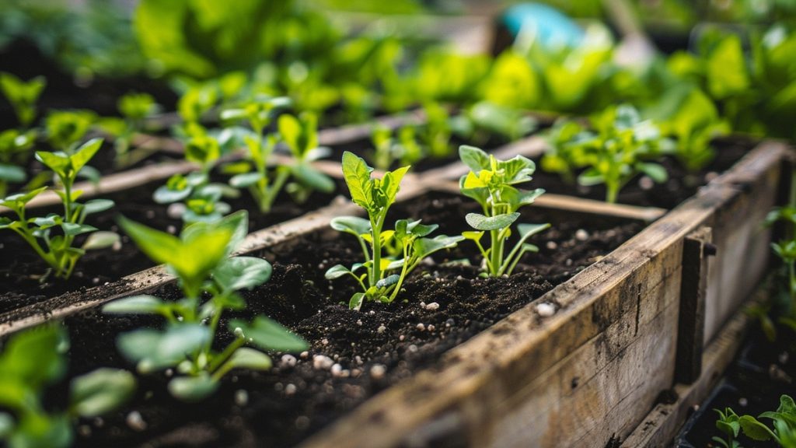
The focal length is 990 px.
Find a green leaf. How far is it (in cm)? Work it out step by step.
Location: (269, 334)
Opposite edges: (229, 322), (307, 347)
Size in the image = sqrt((307 - 229)^2 + (347 - 322)^2) = 82 px
Physical size ≈ 5.1 cm
Distance from the camera = focal length * physical size / size in the image = 990 * 5.1 / 82 = 61.6 cm
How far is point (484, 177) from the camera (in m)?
0.768
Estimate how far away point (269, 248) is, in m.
0.859
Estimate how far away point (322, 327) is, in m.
0.767
